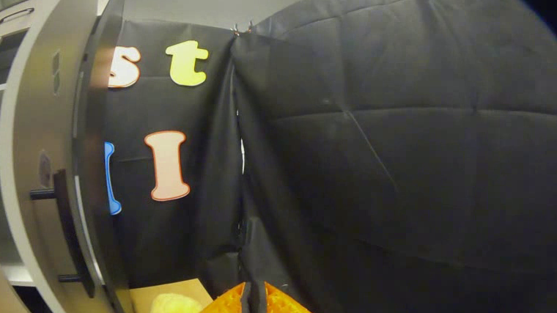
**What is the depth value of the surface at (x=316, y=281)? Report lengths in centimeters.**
about 69.9 cm

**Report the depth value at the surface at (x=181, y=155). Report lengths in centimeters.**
about 93.3 cm

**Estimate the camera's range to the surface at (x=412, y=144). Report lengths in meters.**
about 0.484 m

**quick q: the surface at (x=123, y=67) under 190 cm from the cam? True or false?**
true

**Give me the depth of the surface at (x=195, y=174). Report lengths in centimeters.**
about 97.4 cm

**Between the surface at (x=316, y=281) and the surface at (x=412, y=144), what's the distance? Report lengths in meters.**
about 0.590 m

